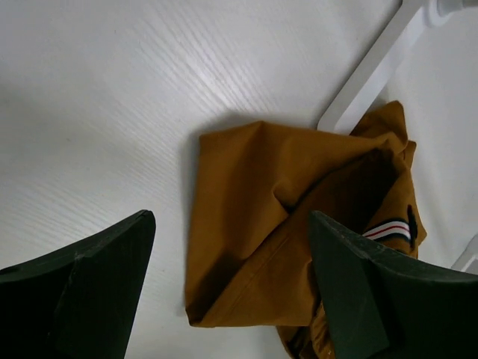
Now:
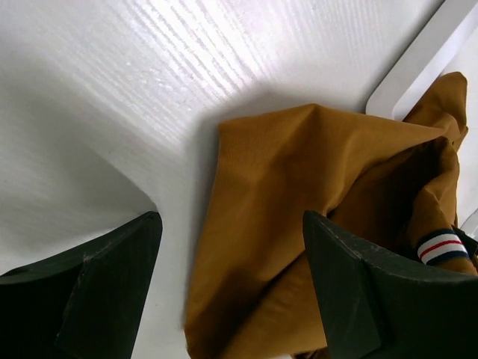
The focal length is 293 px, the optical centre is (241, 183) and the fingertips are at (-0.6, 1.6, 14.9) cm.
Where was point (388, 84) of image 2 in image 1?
[332, 109]
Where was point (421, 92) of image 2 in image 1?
[360, 114]
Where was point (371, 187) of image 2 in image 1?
[333, 188]
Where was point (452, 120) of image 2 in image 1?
[390, 134]
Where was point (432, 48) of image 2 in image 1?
[362, 81]
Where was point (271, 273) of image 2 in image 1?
[248, 253]
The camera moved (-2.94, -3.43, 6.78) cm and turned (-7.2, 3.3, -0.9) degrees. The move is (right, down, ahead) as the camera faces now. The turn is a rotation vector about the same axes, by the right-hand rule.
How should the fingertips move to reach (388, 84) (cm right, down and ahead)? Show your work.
Match in image 1: (332, 109)
Lens distortion: small
Corrected for the turn = (332, 109) rotated by (7.2, -3.3, 0.9) degrees = (319, 71)
Parallax in x = 319 − 388 = -69 px
Pixels from centre = 319 − 241 = 78 px
Depth = (focal length × move right − pixels from centre × move ahead) ÷ parallax = (293 × (-2.94) − 78 × 6.78) ÷ (-69) = (-861.42 − 528.84) ÷ (-69) = -1390.26 ÷ (-69) = 20.1 cm
Right of the camera ≈ 10.2 cm
Down from the camera ≈ -6.9 cm
Offset = (right, down, depth) − fingertips = (10.2, -6.9, 20.1) − (-0.6, 1.6, 14.9) = (10.8, -8.5, 5.2) cm
If I closed now, would that point be between the fingertips? no
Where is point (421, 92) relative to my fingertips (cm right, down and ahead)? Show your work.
Match in image 1: (360, 114)
Lens distortion: small
Corrected for the turn = (360, 114) rotated by (7.2, -3.3, 0.9) degrees = (346, 78)
Parallax in x = 346 − 421 = -75 px
Pixels from centre = 346 − 241 = 105 px
Depth = (focal length × move right − pixels from centre × move ahead) ÷ parallax = (293 × (-2.94) − 105 × 6.78) ÷ (-75) = (-861.42 − 711.9) ÷ (-75) = -1573.32 ÷ (-75) = 21.0 cm
Right of the camera ≈ 13.1 cm
Down from the camera ≈ -6.6 cm
Offset = (right, down, depth) − fingertips = (13.1, -6.6, 21.0) − (-0.6, 1.6, 14.9) = (13.7, -8.2, 6.1) cm
If I closed now, would that point be between the fingertips? no
